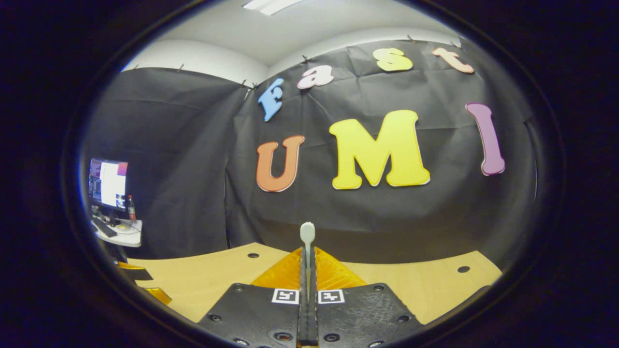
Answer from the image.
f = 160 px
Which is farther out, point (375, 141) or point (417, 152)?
Point (375, 141).
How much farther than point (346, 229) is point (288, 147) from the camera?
23.5 cm.
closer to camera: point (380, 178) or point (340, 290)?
Point (340, 290).
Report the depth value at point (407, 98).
48.7 cm.
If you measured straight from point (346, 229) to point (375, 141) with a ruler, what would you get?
39.3 cm.
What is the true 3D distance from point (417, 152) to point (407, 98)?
29.5 cm.
